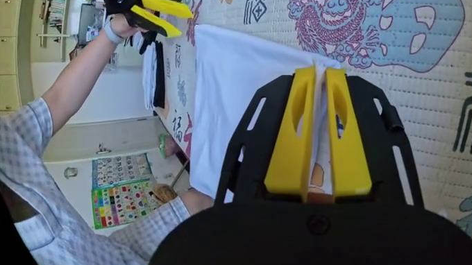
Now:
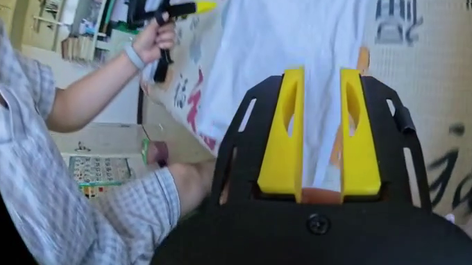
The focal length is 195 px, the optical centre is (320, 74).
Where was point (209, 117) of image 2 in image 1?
[197, 178]
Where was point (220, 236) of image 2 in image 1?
on the gripper
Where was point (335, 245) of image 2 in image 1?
on the gripper
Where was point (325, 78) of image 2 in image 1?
hidden
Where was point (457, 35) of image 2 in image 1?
[424, 178]
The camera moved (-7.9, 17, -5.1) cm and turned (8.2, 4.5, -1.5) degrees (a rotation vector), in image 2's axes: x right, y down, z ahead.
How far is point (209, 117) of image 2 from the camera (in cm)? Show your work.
In image 1: (197, 178)
Lens distortion: too large to triangulate
Depth ≈ 31.4 cm
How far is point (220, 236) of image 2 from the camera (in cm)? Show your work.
In image 1: it moves with the camera, so can't triangulate
Depth ≈ 3.9 cm
